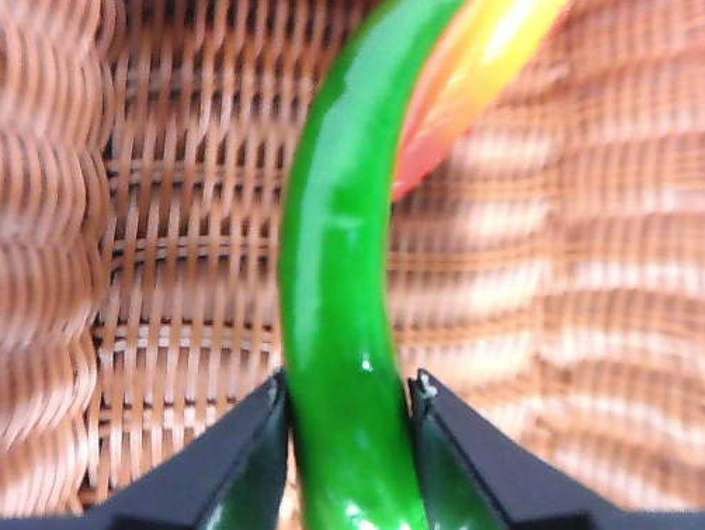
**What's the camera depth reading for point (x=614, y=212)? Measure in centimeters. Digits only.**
18.8

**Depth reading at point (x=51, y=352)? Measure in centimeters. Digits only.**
14.8

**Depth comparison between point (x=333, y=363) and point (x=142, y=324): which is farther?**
point (x=142, y=324)

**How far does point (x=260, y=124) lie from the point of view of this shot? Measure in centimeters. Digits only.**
18.3

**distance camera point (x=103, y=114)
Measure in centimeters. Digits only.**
16.9

